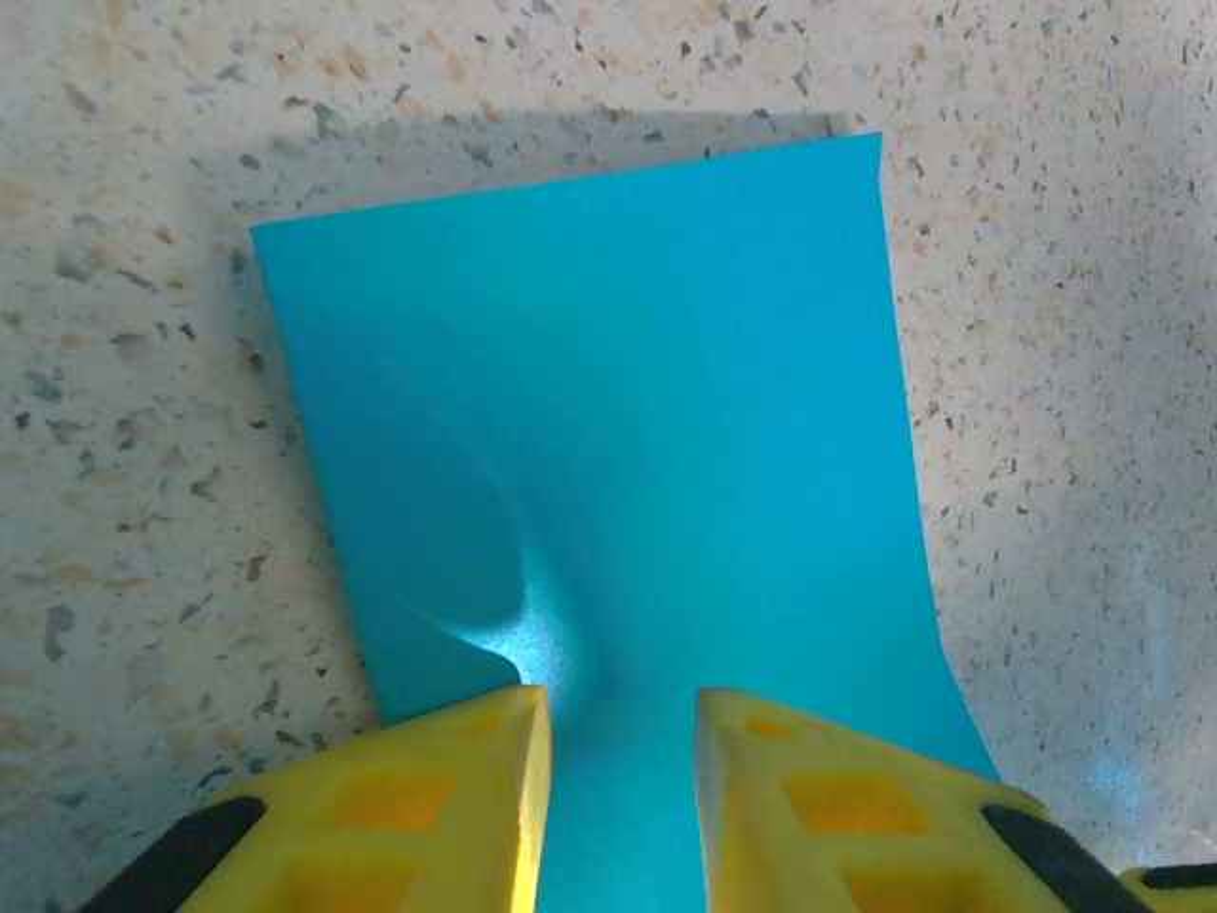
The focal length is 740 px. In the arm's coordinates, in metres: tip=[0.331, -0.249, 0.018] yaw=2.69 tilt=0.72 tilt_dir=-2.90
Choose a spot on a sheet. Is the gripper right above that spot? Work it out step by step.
Sheet: at (628, 419)
Where the gripper would land: (588, 709)
Error right in the picture ≈ 0.005 m
Error up in the picture ≈ 0.039 m
Picture right, in the arm's axes = (cos(yaw), sin(yaw)) = (cos(2.69), sin(2.69)) = (-0.900, 0.436)
Picture up, in the arm's axes = (-sin(yaw), cos(yaw)) = (-0.436, -0.900)
Move = error right × picture right + error up × picture up = 0.005 × (-0.900, 0.436) + 0.039 × (-0.436, -0.900) = (-0.022, -0.033) m
New position = tip + move = (0.331, -0.249) + (-0.022, -0.033) = (0.309, -0.282) m
Length of the move = √((-0.022)² + (-0.033)²) = 0.040 m
Lined up (within 0.02 m)? 0.040 ≥ 0.02, so no
